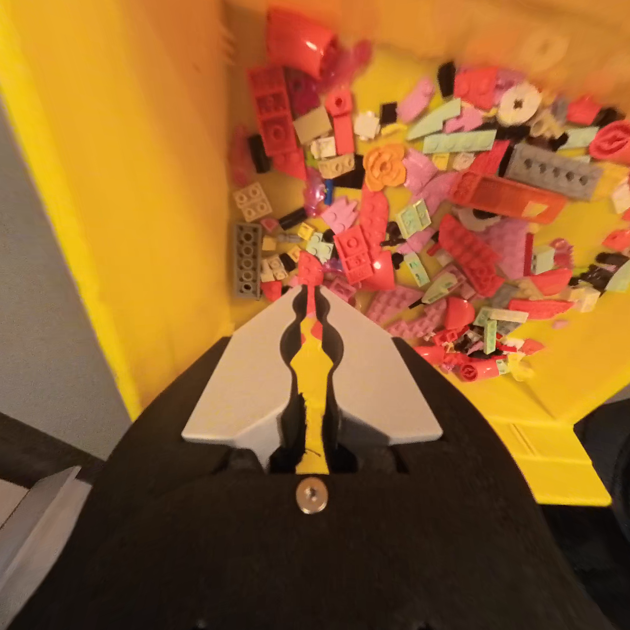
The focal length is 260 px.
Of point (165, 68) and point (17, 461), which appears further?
point (17, 461)

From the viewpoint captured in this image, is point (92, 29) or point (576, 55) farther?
point (576, 55)

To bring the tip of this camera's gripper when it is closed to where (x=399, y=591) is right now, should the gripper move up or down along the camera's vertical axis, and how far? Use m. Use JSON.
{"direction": "down", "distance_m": 0.057}

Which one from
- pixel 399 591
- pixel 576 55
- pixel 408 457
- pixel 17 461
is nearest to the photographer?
pixel 399 591

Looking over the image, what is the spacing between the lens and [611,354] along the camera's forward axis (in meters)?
0.184

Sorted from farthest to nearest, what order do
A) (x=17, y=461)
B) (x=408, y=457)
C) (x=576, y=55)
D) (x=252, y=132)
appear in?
(x=17, y=461)
(x=252, y=132)
(x=576, y=55)
(x=408, y=457)

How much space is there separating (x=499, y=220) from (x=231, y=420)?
0.173 meters

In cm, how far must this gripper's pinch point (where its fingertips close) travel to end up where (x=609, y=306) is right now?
20.9

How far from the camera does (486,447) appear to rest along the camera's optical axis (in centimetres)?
6.2

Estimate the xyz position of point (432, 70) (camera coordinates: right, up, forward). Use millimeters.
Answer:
(53, 109, 118)

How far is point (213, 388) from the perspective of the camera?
0.251 ft

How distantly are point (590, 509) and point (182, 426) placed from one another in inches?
26.74

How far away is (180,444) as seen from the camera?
62 mm

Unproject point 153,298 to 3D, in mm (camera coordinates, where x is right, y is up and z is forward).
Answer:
(-56, 6, 92)

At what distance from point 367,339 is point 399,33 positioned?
11.5 centimetres

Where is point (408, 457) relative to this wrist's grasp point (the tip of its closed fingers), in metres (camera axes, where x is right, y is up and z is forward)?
(0.021, -0.048, -0.092)

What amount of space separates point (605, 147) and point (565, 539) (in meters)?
0.923

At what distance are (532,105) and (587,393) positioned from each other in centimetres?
20.0

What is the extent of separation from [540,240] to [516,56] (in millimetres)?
108

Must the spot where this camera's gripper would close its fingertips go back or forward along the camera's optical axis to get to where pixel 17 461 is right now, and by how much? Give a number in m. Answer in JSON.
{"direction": "forward", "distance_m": 1.503}

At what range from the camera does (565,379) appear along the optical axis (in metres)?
0.209

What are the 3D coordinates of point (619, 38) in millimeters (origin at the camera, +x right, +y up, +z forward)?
(90, 82, 78)

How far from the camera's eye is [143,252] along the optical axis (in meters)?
0.082

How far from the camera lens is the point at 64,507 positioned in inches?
67.93

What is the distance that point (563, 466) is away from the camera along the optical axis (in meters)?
0.185

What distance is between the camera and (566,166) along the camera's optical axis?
0.133 metres

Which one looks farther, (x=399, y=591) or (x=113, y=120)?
(x=113, y=120)
